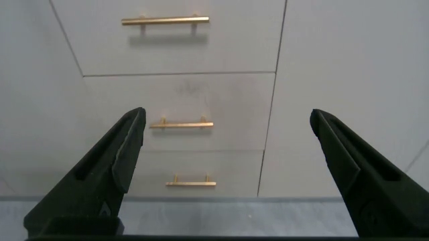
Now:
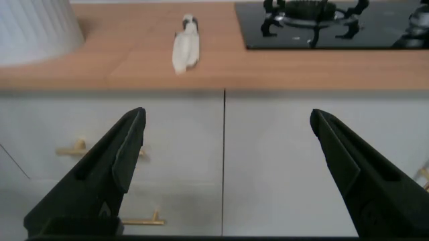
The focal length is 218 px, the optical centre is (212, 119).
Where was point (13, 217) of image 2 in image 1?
[52, 146]
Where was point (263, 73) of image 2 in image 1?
out of view
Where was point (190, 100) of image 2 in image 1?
out of view
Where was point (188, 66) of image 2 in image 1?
out of view
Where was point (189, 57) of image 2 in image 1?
out of view
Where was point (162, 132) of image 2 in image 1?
[221, 14]
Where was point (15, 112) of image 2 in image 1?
out of view
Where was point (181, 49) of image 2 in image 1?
out of view
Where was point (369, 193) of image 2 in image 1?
on the gripper
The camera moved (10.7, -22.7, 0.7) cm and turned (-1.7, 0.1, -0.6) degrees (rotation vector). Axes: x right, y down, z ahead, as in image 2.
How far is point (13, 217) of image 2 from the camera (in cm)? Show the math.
Match in image 1: (52, 146)
Lens distortion: small
Without the rotation = (52, 146) rotated by (1.7, -0.1, 0.6) degrees = (52, 138)
Shift in y = 138 - 217 = -79 px
Pixels from centre = 138 - 119 = 19 px
Depth = (focal length × move down - pixels from centre × move ahead) / shift = (218 × (-22.7) - 19 × 0.7) / (-79) = (-4948.6 - 13.3) / (-79) = -4961.9 / (-79) = 62.8 cm
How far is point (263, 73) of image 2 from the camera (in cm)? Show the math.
Match in image 1: out of view, so can't triangulate
Estimated depth ≈ 29.6 cm
